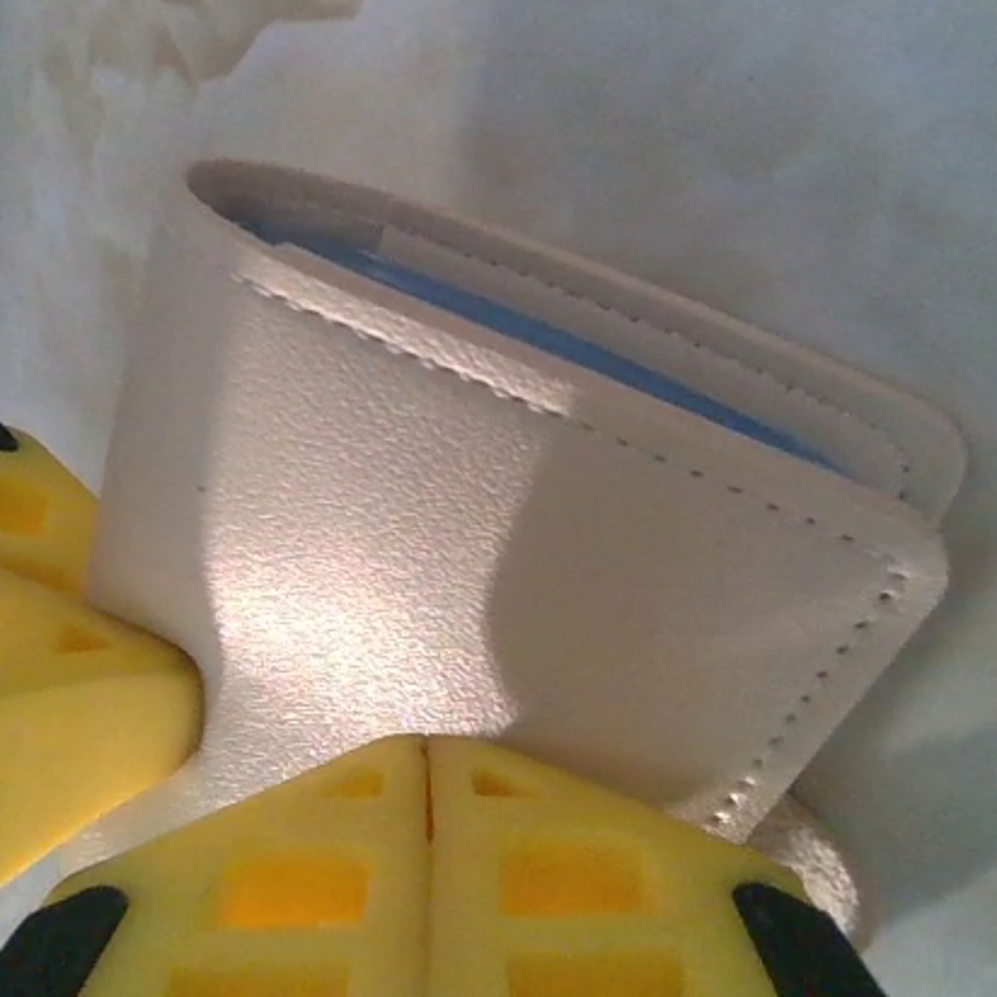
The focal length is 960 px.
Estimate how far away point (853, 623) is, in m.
0.074
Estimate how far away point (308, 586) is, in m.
0.092
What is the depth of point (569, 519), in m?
0.079
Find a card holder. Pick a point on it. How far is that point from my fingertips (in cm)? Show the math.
Where the fingertips would meet: pixel (423, 786), depth ≈ 9.3 cm
Card holder: pixel (402, 514), depth ≈ 8.5 cm
Ahead = object depth − fingertip depth = 8.5 − 9.3 = -0.8 cm
Right of the fingertips ≈ -0.2 cm
Down from the fingertips ≈ -2.8 cm
Straight-line distance = √(ahead² + right² + down²) = √((-0.8)² + (-0.2)² + (-2.8)²) = 2.9 cm
